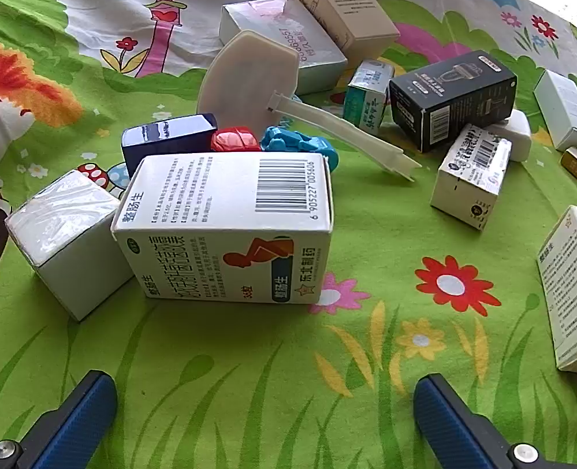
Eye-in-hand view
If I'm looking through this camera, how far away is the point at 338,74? Approx. 24.8cm.
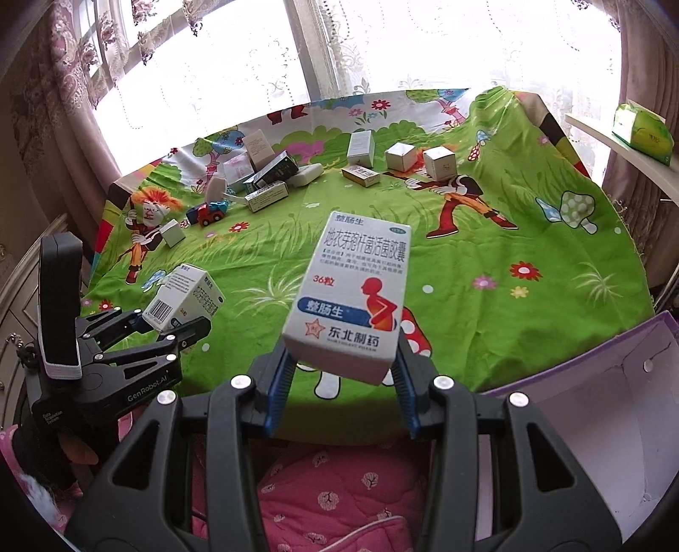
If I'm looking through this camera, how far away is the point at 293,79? Approx. 56.1cm.
